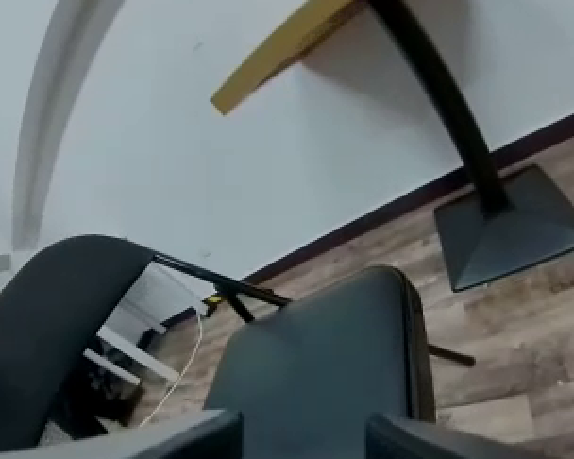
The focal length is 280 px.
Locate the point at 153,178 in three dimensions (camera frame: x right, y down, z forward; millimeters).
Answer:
(-641, -257, 1331)

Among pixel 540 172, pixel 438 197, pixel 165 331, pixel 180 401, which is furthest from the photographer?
pixel 165 331

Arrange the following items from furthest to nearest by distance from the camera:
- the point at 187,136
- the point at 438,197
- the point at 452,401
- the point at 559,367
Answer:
the point at 187,136, the point at 438,197, the point at 452,401, the point at 559,367

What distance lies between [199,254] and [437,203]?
124.7 cm

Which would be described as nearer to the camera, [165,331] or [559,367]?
[559,367]

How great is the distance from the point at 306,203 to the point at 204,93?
23.22 inches

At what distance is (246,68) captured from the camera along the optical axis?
1.232ft

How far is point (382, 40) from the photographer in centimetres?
78.8

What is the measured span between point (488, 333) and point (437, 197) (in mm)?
620

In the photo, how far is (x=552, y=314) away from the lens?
46.1cm

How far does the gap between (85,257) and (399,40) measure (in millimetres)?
732

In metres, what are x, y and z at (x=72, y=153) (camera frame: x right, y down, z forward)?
(-1.143, -0.434, 1.347)

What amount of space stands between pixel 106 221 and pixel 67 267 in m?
1.40

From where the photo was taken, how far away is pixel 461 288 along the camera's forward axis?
2.239 ft

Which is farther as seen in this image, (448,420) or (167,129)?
(167,129)

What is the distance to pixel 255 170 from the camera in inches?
46.56

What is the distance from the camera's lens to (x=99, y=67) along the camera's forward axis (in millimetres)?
1027

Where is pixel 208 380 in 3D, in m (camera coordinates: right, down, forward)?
(-0.402, 0.740, 1.270)

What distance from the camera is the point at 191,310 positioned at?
2.02 meters

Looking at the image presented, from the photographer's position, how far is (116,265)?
46.0cm

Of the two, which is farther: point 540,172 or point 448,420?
point 540,172

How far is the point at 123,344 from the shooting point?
137.2cm

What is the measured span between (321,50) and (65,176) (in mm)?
1541
